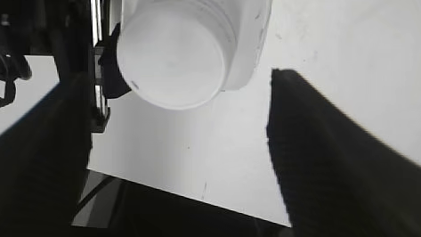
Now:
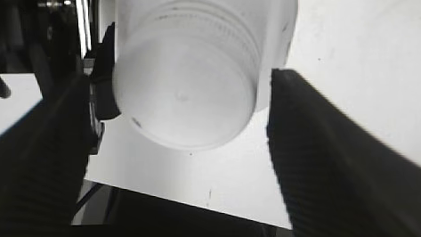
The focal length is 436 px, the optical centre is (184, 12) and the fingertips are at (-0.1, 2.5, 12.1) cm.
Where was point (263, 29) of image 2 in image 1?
[239, 15]
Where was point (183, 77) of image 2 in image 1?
[172, 47]
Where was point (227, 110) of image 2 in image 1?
[206, 75]
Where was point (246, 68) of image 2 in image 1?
[222, 41]
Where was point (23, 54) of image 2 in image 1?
[45, 36]
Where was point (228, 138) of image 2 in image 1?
[207, 99]
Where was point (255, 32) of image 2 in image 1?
[232, 17]
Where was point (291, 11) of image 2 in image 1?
[264, 3]
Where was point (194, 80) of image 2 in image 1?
[180, 50]
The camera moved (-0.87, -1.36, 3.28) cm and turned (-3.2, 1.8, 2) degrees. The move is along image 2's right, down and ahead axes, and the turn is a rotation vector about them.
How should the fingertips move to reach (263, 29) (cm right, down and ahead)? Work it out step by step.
In image 1: (239, 15)
Lens distortion: small
With the camera's turn undone = (239, 15) rotated by (3.2, -1.8, -2) degrees = (225, -11)
Disparity in y = -11 - 29 = -40 px
Pixels from centre = -11 - 12 = -23 px
Depth = (focal length * move down - pixels from centre * move ahead) / disparity = (436 * (-1.36) - (-23) * 3.28) / (-40) = (-592.96 - (-75.44)) / (-40) = -517.52 / (-40) = 12.9 cm
Right of the camera = (x - centre x) * depth / focal length = (263 - 184) * 12.9 / 436 = 2.3 cm
Down from the camera = (y - centre y) * depth / focal length = (29 - 12) * 12.9 / 436 = 0.5 cm
From the fingertips = (right, down, depth) - fingertips = (2.3, 0.5, 12.9) - (-0.1, 2.5, 12.1) = (2.4, -2.0, 0.8) cm
Between the fingers? maybe
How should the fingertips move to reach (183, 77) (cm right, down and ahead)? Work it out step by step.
In image 1: (172, 47)
Lens distortion: small
With the camera's turn undone = (172, 47) rotated by (3.2, -1.8, -2) degrees = (159, 23)
Disparity in y = 23 - 77 = -54 px
Pixels from centre = 23 - 12 = 11 px
Depth = (focal length * move down - pixels from centre * move ahead) / disparity = (436 * (-1.36) - 11 * 3.28) / (-54) = (-592.96 - 36.08) / (-54) = -629.04 / (-54) = 11.6 cm
Right of the camera = (x - centre x) * depth / focal length = (183 - 184) * 11.6 / 436 = 0.0 cm
Down from the camera = (y - centre y) * depth / focal length = (77 - 12) * 11.6 / 436 = 1.7 cm
From the fingertips = (right, down, depth) - fingertips = (0.0, 1.7, 11.6) - (-0.1, 2.5, 12.1) = (0.1, -0.8, -0.5) cm
Between the fingers? yes
